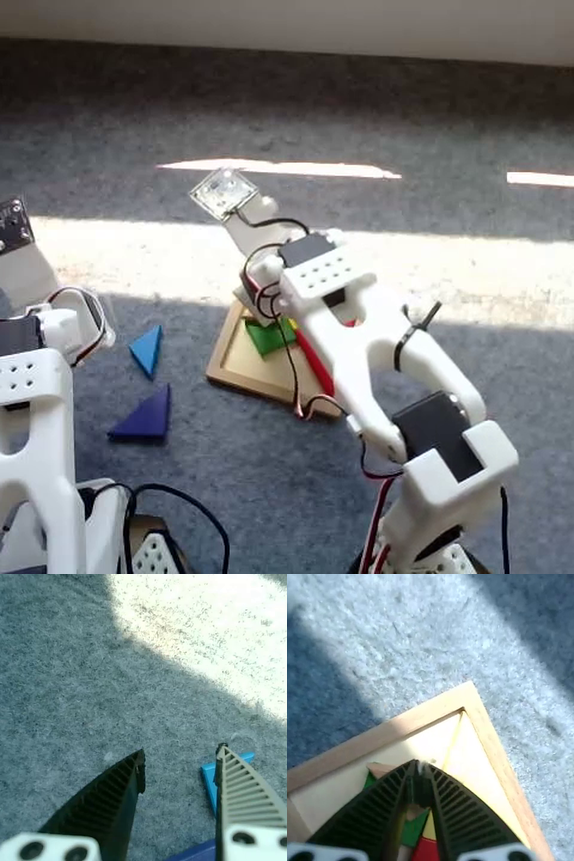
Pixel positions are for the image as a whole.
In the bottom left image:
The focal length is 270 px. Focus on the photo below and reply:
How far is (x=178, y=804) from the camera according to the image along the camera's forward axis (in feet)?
0.57

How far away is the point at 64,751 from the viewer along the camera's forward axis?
0.564 ft

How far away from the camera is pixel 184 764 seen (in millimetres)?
173

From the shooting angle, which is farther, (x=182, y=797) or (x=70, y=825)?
(x=182, y=797)

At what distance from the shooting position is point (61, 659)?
0.563 ft

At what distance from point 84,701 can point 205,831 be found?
11.5cm

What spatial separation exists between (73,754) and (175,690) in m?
0.08

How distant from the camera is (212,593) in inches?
6.77

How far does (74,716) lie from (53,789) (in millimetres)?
47

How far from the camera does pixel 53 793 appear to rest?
0.17m

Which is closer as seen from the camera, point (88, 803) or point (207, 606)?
point (88, 803)

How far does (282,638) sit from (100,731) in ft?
0.44

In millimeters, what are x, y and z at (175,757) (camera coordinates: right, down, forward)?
(21, 26, 173)

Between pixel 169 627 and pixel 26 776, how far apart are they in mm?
129

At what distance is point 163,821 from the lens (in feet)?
0.57

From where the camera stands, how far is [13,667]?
6.74 inches

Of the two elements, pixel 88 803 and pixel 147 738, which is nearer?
pixel 88 803

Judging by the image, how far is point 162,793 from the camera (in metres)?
0.17

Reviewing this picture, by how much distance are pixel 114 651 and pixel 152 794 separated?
9.4 centimetres

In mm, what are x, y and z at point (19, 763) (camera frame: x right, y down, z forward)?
(-76, 28, 172)

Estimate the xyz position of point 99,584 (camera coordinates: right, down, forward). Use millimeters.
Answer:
(-27, -83, 171)
